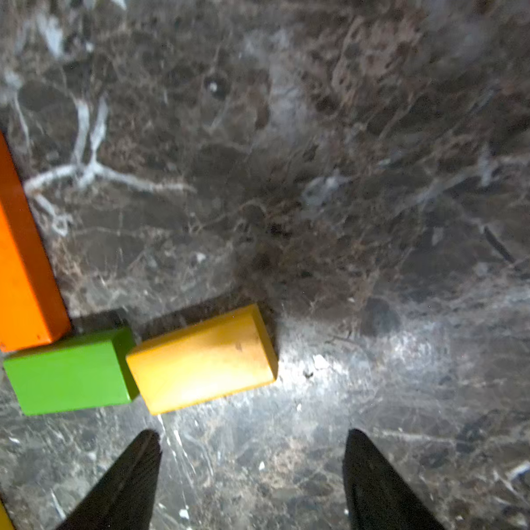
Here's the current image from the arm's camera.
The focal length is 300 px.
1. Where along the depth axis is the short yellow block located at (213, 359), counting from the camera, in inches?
4.8 inches.
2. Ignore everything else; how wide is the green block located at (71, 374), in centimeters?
3.1 centimeters.
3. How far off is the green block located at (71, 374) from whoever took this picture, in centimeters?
13.6 centimeters.
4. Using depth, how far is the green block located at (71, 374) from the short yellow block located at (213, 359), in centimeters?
6.8 centimeters.
